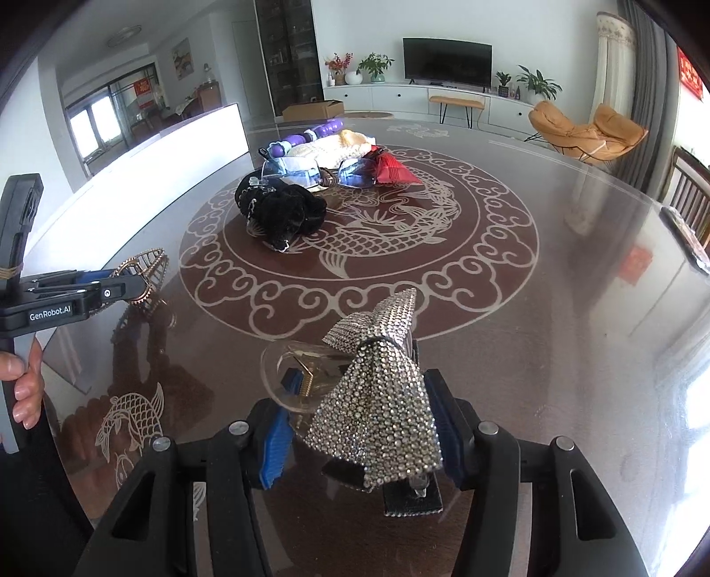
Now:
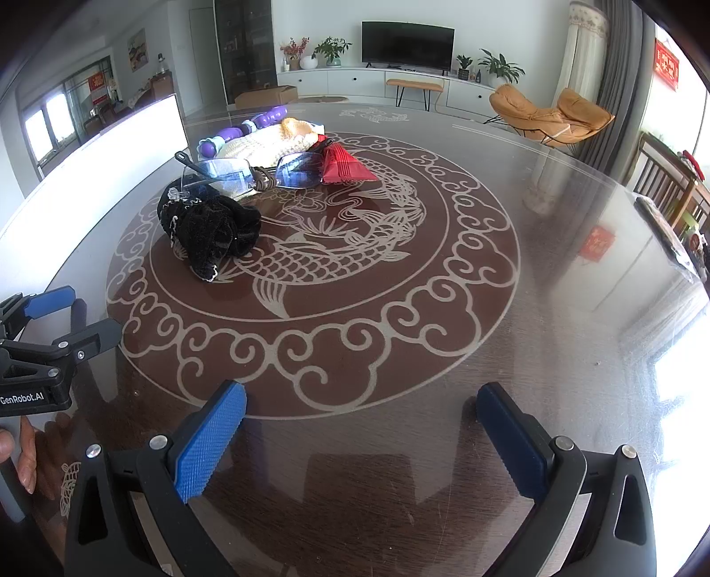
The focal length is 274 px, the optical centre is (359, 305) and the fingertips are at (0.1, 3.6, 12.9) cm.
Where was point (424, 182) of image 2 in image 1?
[460, 187]
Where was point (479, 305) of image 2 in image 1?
[501, 278]
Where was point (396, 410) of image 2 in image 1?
[431, 346]
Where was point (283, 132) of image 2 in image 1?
[341, 142]
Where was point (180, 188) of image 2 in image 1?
[260, 177]
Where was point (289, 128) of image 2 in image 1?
[347, 139]
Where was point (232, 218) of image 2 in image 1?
[304, 203]
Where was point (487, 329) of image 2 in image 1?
[507, 296]
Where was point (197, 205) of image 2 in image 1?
[273, 192]
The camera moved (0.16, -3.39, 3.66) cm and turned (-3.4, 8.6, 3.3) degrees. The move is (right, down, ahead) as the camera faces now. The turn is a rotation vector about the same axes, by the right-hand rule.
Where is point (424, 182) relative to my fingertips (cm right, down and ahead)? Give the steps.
Match in image 1: (460, 187)
Lens distortion: too large to triangulate
Estimated depth ≈ 22.5 cm
Right of the camera ≈ 5.8 cm
Down from the camera ≈ -11.1 cm
Offset = (right, down, depth) − fingertips = (5.8, -11.1, 22.5) − (0.1, 3.6, 12.9) = (5.7, -14.7, 9.6) cm
Between the fingers? no
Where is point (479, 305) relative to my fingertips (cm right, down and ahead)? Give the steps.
Match in image 1: (501, 278)
Lens distortion: too large to triangulate
Estimated depth ≈ 14.5 cm
Right of the camera ≈ 6.8 cm
Down from the camera ≈ 0.0 cm
Offset = (right, down, depth) − fingertips = (6.8, 0.0, 14.5) − (0.1, 3.6, 12.9) = (6.7, -3.6, 1.6) cm
Between the fingers? no
